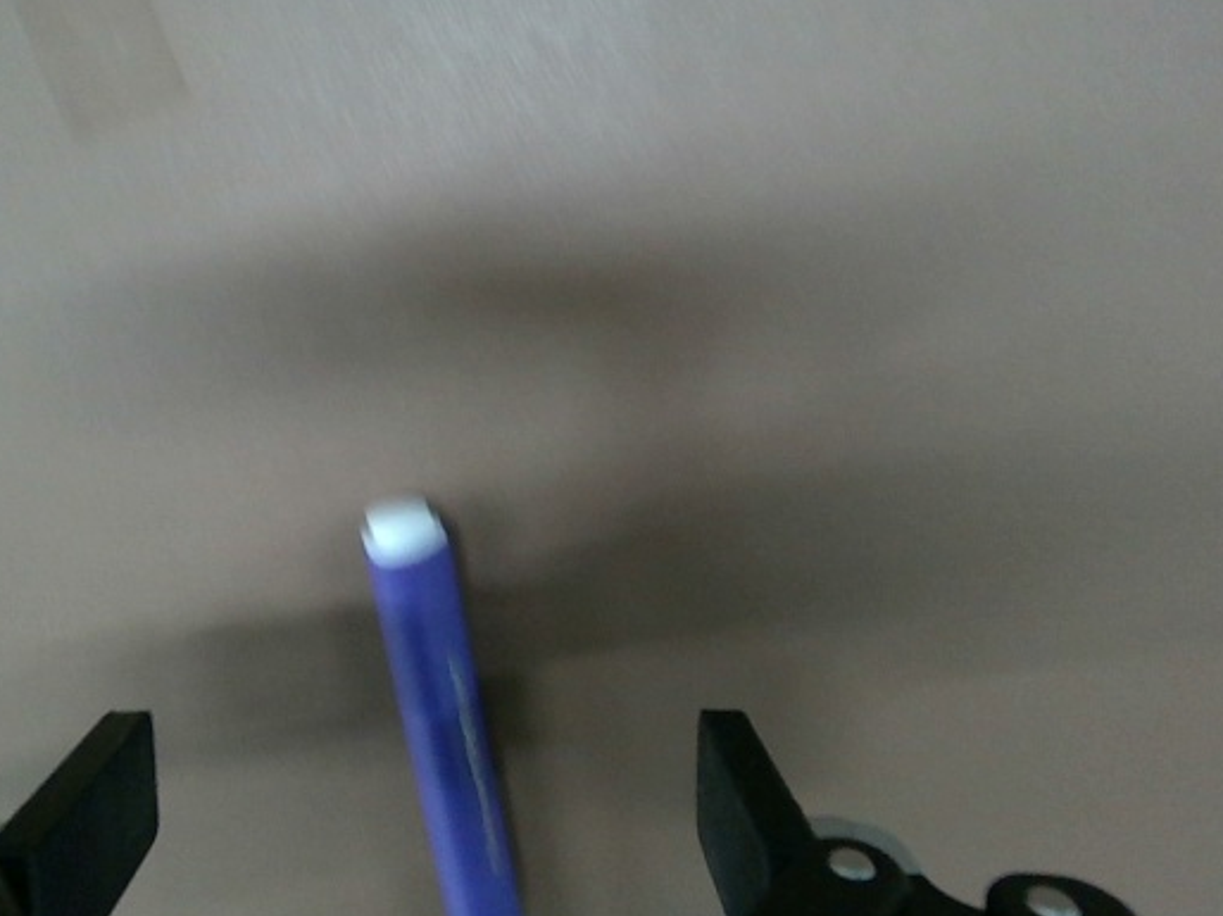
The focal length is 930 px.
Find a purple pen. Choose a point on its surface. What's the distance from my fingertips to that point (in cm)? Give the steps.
Where the fingertips would meet: at (427, 732), depth ~ 16.4 cm
Purple pen: at (443, 719), depth ~ 17.8 cm
Ahead = object depth - fingertip depth = 17.8 - 16.4 = 1.4 cm
Right of the fingertips ~ 0.2 cm
Down from the fingertips ~ 0.3 cm
Total distance = sqrt(ahead**2 + right**2 + down**2) = sqrt(1.4**2 + 0.2**2 + 0.3**2) = 1.4 cm
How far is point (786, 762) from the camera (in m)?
0.186
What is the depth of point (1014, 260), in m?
0.159
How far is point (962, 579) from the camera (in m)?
0.174
